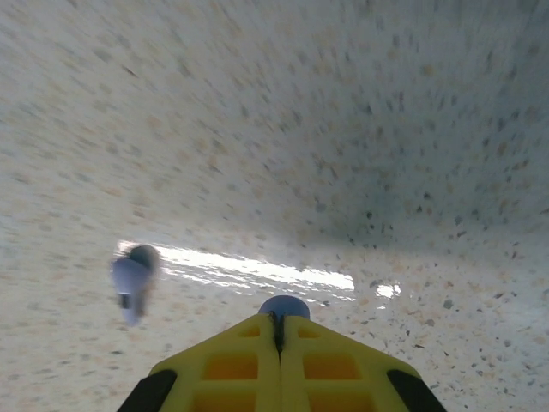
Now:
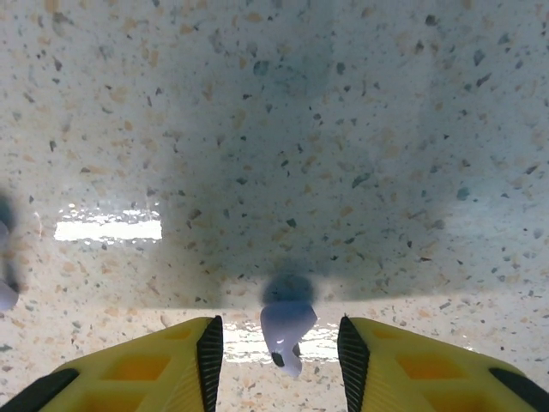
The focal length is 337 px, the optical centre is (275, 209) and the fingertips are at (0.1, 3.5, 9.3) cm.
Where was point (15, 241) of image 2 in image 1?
[148, 282]
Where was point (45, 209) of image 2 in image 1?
[176, 258]
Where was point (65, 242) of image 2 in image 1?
[180, 287]
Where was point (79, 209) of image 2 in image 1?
[203, 260]
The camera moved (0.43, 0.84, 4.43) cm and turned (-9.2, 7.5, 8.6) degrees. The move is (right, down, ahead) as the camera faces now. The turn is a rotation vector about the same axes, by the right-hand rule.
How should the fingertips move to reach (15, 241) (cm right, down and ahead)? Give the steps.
Same point in image 1: (148, 282)
Lens distortion: small
Without the rotation = (148, 282) rotated by (9.2, -7.5, -8.6) degrees = (108, 251)
Shift in x = 108 − 15 = 93 px
Pixels from centre = 108 − 275 = -167 px
Depth = (focal length × move right − pixels from centre × move ahead) ÷ shift = (337 × 0.43 − (-167) × 4.43) ÷ 93 = (144.91 − (-739.81)) ÷ 93 = 884.72 ÷ 93 = 9.5 cm
Right of the camera ≈ -7.5 cm
Down from the camera ≈ 0.9 cm
Offset = (right, down, depth) − fingertips = (-7.5, 0.9, 9.5) − (0.1, 3.5, 9.3) = (-7.6, -2.6, 0.2) cm
Would closing now pinch that exact spot? no
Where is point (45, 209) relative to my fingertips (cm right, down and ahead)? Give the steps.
Same point in image 1: (176, 258)
Lens distortion: small
Without the rotation = (176, 258) rotated by (9.2, -7.5, -8.6) degrees = (133, 223)
Shift in x = 133 − 45 = 88 px
Pixels from centre = 133 − 275 = -142 px
Depth = (focal length × move right − pixels from centre × move ahead) ÷ shift = (337 × 0.43 − (-142) × 4.43) ÷ 88 = (144.91 − (-629.06)) ÷ 88 = 773.97 ÷ 88 = 8.8 cm
Right of the camera = (x − centre x) × depth ÷ focal length = (45 − 275) × 8.8 ÷ 337 = -6.0 cm
Down from the camera = (y − centre y) × depth ÷ focal length = (209 − 209) × 8.8 ÷ 337 = 0.0 cm
Offset = (right, down, depth) − fingertips = (-6.0, 0.0, 8.8) − (0.1, 3.5, 9.3) = (-6.1, -3.5, -0.5) cm
Would closing now pinch that exact spot? no
